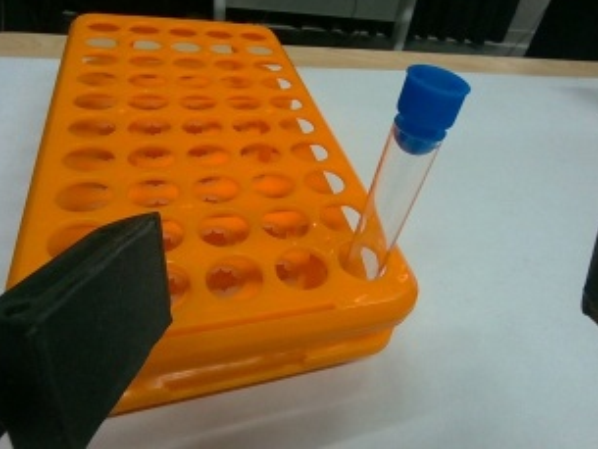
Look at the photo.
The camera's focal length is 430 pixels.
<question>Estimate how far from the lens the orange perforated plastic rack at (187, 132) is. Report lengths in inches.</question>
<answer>Its depth is about 7.9in.</answer>
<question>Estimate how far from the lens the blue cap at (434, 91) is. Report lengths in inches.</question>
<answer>Its depth is about 4.0in.</answer>
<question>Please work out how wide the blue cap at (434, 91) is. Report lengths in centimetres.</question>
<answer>Something like 1.4cm.</answer>
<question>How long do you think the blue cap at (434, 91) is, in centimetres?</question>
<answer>I make the blue cap at (434, 91) about 2.3cm.</answer>
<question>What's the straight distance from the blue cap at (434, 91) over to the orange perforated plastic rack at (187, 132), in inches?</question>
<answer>Somewhere around 5.4in.</answer>
